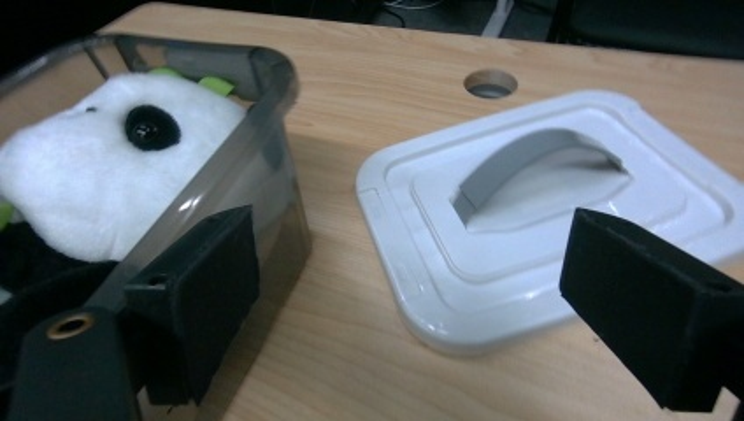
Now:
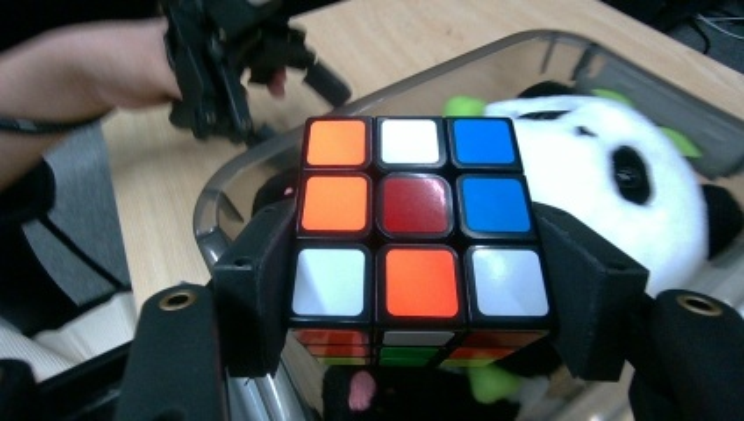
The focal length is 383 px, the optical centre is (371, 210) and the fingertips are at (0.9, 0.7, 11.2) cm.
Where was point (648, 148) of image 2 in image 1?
[160, 99]
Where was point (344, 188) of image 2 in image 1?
out of view
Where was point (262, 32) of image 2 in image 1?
out of view
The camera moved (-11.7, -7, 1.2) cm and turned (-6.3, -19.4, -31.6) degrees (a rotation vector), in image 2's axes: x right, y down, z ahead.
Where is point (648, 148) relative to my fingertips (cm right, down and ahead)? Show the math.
Same point in image 1: (160, 99)
Lens distortion: small
With the camera's turn undone = (160, 99) rotated by (6.3, 19.4, 31.6) degrees = (389, 7)
Shift in x = 389 - 648 = -259 px
Pixels from centre = 389 - 371 = 18 px
Depth = (focal length * move right - pixels from centre * move ahead) / shift = (383 * (-11.7) - 18 * 1.2) / (-259) = (-4481.1 - 21.6) / (-259) = -4502.7 / (-259) = 17.4 cm
Right of the camera = (x - centre x) * depth / focal length = (648 - 371) * 17.4 / 383 = 12.6 cm
Down from the camera = (y - centre y) * depth / focal length = (148 - 210) * 17.4 / 383 = -2.8 cm
Offset = (right, down, depth) - fingertips = (12.6, -2.8, 17.4) - (0.9, 0.7, 11.2) = (11.7, -3.5, 6.2) cm
Between the fingers? no
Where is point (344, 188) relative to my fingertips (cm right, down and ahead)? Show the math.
Same point in image 1: out of view, so can't triangulate
Depth: about 9.4 cm
Right of the camera = (x - centre x) * depth / focal length = (344 - 371) * 9.4 / 383 = -0.7 cm
Down from the camera = (y - centre y) * depth / focal length = (188 - 210) * 9.4 / 383 = -0.5 cm
Offset = (right, down, depth) - fingertips = (-0.7, -0.5, 9.4) - (0.9, 0.7, 11.2) = (-1.6, -1.2, -1.8) cm
Between the fingers? maybe
